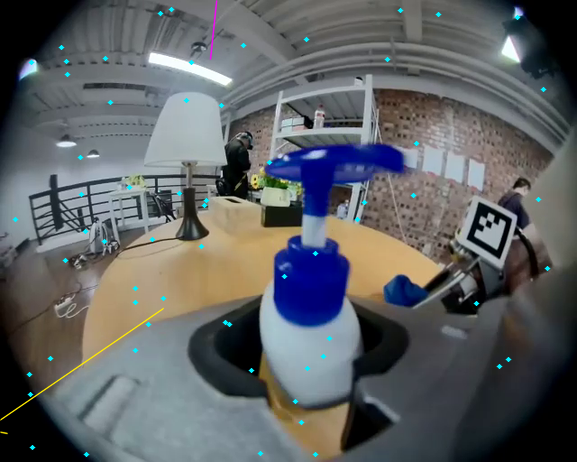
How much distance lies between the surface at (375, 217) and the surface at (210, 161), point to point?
My estimate is 1.621 metres.
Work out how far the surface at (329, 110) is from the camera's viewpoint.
I'd say 1.236 metres.
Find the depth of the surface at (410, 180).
Close to 1.143 metres.
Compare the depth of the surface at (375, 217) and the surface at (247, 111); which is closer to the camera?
The surface at (375, 217).
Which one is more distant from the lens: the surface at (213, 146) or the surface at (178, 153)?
Probably the surface at (213, 146).
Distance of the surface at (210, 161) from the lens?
Around 0.261 metres.
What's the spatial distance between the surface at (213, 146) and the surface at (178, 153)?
Close to 0.083 metres.
